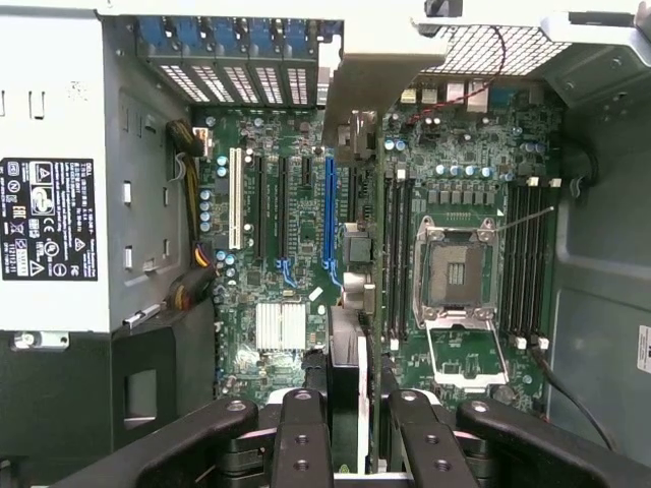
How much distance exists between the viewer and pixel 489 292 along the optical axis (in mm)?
363

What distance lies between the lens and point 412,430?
88 mm

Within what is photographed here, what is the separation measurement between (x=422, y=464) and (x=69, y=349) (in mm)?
210

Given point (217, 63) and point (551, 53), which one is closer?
point (217, 63)

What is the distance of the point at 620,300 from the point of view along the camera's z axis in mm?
287

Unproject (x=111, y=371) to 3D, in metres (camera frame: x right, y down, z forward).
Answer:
(-0.116, 0.067, 0.216)

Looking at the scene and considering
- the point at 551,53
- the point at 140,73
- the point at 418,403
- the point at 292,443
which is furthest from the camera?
the point at 551,53

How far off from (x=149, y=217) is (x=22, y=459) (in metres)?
0.155

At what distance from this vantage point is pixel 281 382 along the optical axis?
14.35 inches

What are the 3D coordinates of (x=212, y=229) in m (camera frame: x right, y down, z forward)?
(-0.099, -0.017, 0.351)

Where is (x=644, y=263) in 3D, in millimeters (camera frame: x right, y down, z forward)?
(216, 10, 268)

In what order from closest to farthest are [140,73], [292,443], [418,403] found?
[292,443] < [418,403] < [140,73]

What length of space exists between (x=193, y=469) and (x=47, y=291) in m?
0.174

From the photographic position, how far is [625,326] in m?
0.282

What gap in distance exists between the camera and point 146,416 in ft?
0.778

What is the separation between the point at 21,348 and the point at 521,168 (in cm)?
38.7

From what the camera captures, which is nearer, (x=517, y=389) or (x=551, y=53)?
(x=551, y=53)

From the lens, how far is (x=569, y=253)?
1.148ft

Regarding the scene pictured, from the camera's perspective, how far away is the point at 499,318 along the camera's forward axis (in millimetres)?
367

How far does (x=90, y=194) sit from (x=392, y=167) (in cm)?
23.6

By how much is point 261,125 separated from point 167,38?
12.1 centimetres

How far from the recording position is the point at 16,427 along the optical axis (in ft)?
0.714
